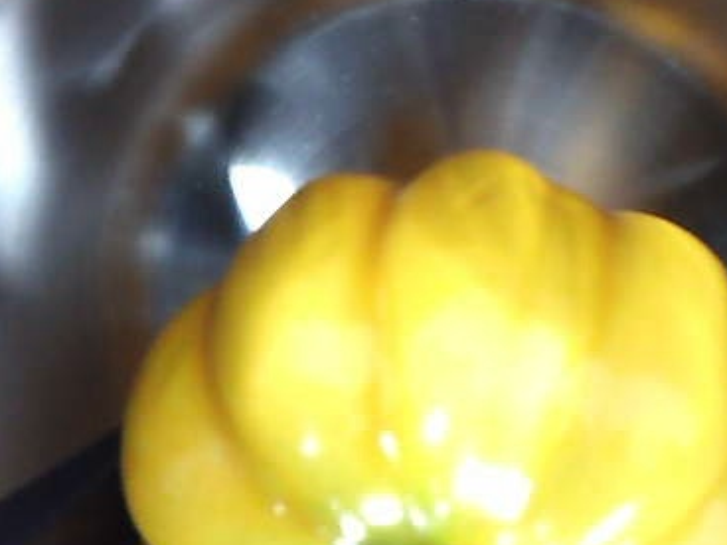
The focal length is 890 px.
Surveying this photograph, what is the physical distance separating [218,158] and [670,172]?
0.265 ft

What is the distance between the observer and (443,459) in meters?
0.08

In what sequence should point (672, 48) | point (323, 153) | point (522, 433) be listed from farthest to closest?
point (323, 153)
point (672, 48)
point (522, 433)

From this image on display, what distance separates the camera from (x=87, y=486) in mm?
103

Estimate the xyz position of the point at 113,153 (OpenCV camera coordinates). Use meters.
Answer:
(-0.043, -0.021, 0.159)

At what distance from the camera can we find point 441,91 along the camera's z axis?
0.15 metres

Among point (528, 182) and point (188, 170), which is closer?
point (528, 182)

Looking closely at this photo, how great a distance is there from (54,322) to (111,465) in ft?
0.20

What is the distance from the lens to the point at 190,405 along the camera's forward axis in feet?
0.30

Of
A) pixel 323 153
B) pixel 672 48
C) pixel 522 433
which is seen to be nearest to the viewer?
pixel 522 433

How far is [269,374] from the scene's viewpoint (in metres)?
0.08

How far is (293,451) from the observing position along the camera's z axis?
0.270 ft

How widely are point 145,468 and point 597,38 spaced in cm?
9.6

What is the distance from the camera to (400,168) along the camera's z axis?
16.2 cm

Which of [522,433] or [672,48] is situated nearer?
[522,433]

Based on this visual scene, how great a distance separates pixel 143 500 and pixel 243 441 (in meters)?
0.01

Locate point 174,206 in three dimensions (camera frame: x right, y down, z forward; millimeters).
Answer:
(-34, -12, 167)

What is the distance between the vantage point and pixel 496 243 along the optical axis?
0.285 ft

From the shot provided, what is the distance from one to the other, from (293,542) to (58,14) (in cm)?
9.0

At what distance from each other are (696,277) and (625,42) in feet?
0.21

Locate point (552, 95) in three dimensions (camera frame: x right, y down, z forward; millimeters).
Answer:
(32, -31, 150)

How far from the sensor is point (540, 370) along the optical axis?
0.08m

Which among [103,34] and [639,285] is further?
[103,34]
